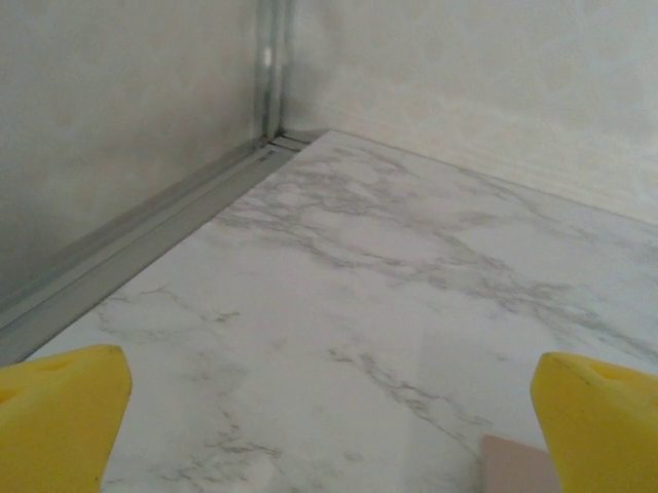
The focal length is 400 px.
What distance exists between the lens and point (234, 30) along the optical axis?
0.41m

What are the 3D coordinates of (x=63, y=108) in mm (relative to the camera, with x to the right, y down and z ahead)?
(-184, -95, 277)

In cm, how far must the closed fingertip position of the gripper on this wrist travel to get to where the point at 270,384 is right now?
13.8

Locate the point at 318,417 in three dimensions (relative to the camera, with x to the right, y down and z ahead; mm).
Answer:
(-5, 90, 209)

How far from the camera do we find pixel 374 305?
280 mm

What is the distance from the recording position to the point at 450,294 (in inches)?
11.81

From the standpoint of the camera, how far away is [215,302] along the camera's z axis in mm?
263

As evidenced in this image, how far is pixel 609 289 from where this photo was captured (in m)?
0.33

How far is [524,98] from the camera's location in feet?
1.36

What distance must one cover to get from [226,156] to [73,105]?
0.20m

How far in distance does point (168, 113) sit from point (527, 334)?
35.3cm

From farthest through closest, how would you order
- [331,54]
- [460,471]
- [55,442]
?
[331,54], [460,471], [55,442]

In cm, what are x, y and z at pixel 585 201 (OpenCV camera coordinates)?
(28.9, -4.8, 44.7)

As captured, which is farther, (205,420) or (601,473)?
(205,420)

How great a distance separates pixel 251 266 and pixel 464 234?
196 millimetres

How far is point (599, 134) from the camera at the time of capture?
405 millimetres

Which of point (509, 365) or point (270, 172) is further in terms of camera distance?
point (270, 172)

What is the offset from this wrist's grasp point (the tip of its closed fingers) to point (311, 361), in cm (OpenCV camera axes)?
(-1.1, 3.9, 14.2)

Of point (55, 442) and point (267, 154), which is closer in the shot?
point (55, 442)

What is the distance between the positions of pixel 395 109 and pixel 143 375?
0.40 meters

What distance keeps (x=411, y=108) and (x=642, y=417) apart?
45.1 centimetres

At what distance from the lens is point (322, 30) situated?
0.46 metres

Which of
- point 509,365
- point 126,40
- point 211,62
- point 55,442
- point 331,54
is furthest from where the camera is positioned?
point 331,54

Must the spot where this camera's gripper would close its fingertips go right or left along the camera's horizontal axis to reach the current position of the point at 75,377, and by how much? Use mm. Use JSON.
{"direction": "left", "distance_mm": 49}

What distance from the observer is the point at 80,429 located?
0.08m

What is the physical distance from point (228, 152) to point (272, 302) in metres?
0.27

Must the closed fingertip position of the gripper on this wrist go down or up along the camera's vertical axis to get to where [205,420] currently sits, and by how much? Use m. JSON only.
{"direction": "down", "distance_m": 0.058}
